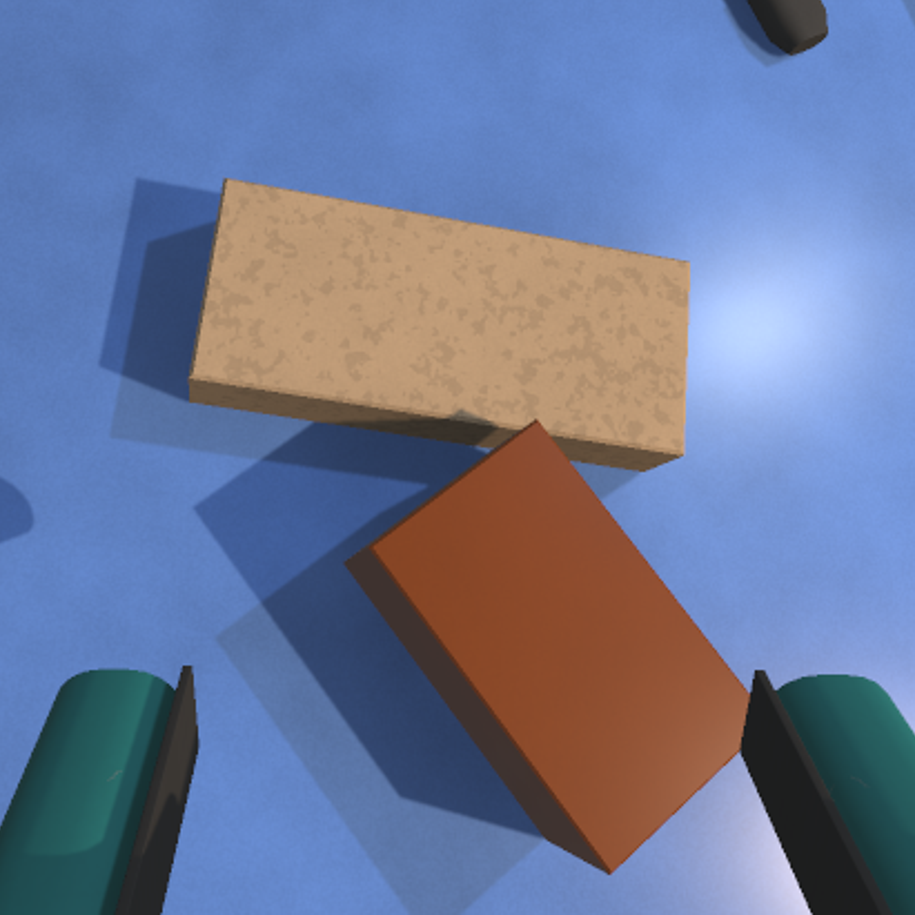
Prompt: In this picture, the block at (557, 648) is left of the gripper or right? Use a full sentence.
Response: With the gripper as reference, the block at (557, 648) sits to the right.

Prompt: Can you tell me how I should move the hand, sideways, vertically and forward or back, to get to point (755, 61)? Use a full sentence.
Response: Using the gripper's own axes, the move from the fingertips to point (755, 61) is 8.9 centimeters to the right, 4.6 centimeters up and 19.4 centimeters forward.

Prompt: The gripper must shift which way to line up with point (41, 350), left or right? Use a full sentence.
Response: In this image, point (41, 350) sits on the gripper's left.

